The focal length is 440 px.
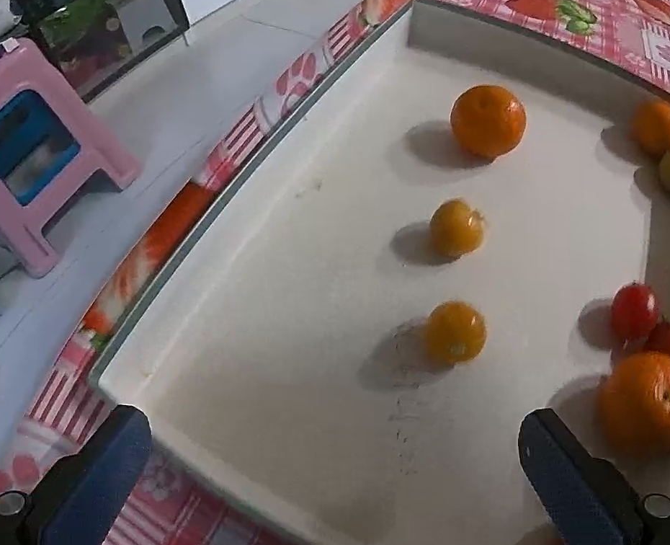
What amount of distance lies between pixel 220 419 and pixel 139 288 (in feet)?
0.198

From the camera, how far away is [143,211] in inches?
38.23

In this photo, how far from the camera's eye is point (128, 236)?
94.0cm

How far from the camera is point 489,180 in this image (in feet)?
0.699

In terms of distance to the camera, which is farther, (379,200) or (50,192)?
(50,192)

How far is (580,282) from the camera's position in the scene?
0.182 meters

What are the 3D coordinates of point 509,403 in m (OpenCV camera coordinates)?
(0.068, 0.050, 0.158)

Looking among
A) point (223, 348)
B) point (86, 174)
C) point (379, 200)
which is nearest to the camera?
point (223, 348)

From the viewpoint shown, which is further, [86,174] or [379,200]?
[86,174]

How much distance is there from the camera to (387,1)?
0.912 ft

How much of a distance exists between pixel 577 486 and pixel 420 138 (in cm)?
19.5

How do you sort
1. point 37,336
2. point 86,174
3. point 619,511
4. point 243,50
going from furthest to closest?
point 243,50
point 86,174
point 37,336
point 619,511

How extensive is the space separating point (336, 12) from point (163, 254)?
1462mm

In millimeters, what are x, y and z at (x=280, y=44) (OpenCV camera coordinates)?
(-169, -714, 1257)

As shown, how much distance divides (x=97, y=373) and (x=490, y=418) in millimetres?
148

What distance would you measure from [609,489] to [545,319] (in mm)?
115

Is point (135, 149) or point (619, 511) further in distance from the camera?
point (135, 149)

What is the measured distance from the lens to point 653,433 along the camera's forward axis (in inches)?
4.73

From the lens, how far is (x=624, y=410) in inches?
5.09

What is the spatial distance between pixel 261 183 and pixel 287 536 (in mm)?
144

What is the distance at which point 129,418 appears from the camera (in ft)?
0.308

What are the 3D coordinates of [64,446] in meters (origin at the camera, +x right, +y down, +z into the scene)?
(-0.113, 0.072, 0.150)

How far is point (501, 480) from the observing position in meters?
0.144
